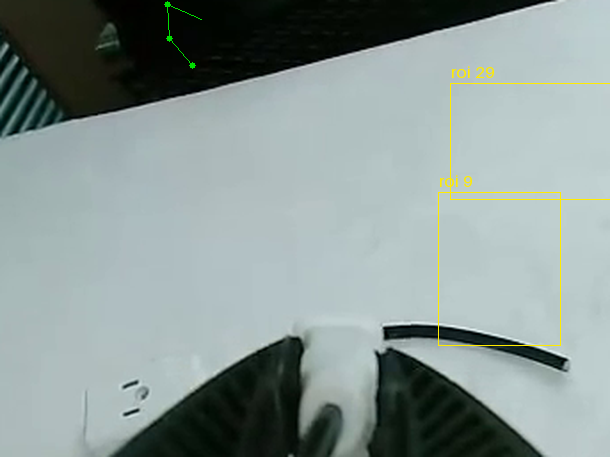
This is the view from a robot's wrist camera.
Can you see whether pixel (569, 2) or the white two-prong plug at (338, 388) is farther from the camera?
Pixel (569, 2)
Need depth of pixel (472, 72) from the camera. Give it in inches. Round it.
~16 inches
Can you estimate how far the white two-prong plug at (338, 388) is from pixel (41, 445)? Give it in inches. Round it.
~10 inches
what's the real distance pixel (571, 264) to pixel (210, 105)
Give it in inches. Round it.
~10 inches
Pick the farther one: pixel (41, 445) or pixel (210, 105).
Pixel (210, 105)
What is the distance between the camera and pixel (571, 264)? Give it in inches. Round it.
~12 inches
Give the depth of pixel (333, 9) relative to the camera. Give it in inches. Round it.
~26 inches
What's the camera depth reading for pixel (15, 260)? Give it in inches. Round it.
~17 inches
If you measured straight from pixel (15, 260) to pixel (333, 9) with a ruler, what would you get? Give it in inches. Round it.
~14 inches
